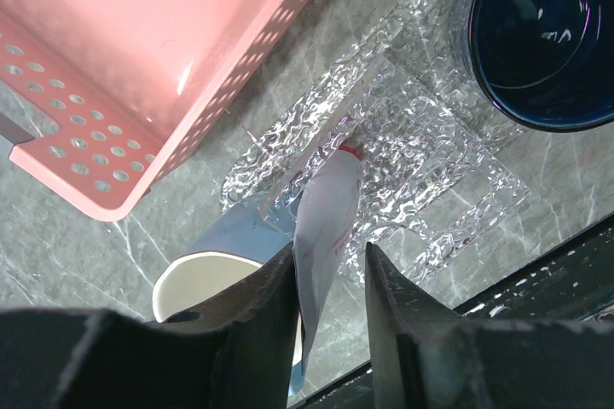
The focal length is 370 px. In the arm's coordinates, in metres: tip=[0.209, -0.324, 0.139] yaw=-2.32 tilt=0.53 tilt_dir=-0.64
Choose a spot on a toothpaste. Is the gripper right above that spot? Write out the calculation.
Toothpaste: at (329, 200)
Going straight down, the gripper lands at: (334, 249)
Offset right in the image ≈ -0.004 m
Offset up in the image ≈ 0.017 m
Image right, in the arm's axes = (cos(yaw), sin(yaw)) = (cos(-2.32), sin(-2.32)) = (-0.681, -0.732)
Image up, in the arm's axes = (-sin(yaw), cos(yaw)) = (0.732, -0.681)
Move = offset right × image right + offset up × image up = -0.004 × (-0.681, -0.732) + 0.017 × (0.732, -0.681) = (0.015, -0.009) m
New position = tip + move = (0.209, -0.324) + (0.015, -0.009) = (0.224, -0.333) m
Length of the move = √(0.015² + (-0.009)²) = 0.017 m
Lined up (within 0.02 m)? 0.017 < 0.02, so yes
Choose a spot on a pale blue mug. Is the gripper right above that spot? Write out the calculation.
Pale blue mug: at (220, 243)
Going straight down, the gripper lands at: (334, 249)
Offset right in the image ≈ -0.058 m
Offset up in the image ≈ -0.010 m
Image right, in the arm's axes = (cos(yaw), sin(yaw)) = (cos(-2.32), sin(-2.32)) = (-0.681, -0.732)
Image up, in the arm's axes = (-sin(yaw), cos(yaw)) = (0.732, -0.681)
Move = offset right × image right + offset up × image up = -0.058 × (-0.681, -0.732) + (-0.010) × (0.732, -0.681) = (0.032, 0.049) m
New position = tip + move = (0.209, -0.324) + (0.032, 0.049) = (0.241, -0.275) m
Length of the move = √(0.032² + 0.049²) = 0.059 m
Lined up (within 0.02 m)? 0.059 ≥ 0.02, so no
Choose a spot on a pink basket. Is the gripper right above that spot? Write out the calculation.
Pink basket: at (117, 84)
Going straight down, the gripper lands at: (334, 249)
Offset right in the image ≈ -0.166 m
Offset up in the image ≈ 0.057 m
Image right, in the arm's axes = (cos(yaw), sin(yaw)) = (cos(-2.32), sin(-2.32)) = (-0.681, -0.732)
Image up, in the arm's axes = (-sin(yaw), cos(yaw)) = (0.732, -0.681)
Move = offset right × image right + offset up × image up = -0.166 × (-0.681, -0.732) + 0.057 × (0.732, -0.681) = (0.155, 0.083) m
New position = tip + move = (0.209, -0.324) + (0.155, 0.083) = (0.364, -0.241) m
Length of the move = √(0.155² + 0.083²) = 0.176 m
Lined up (within 0.02 m)? 0.176 ≥ 0.02, so no
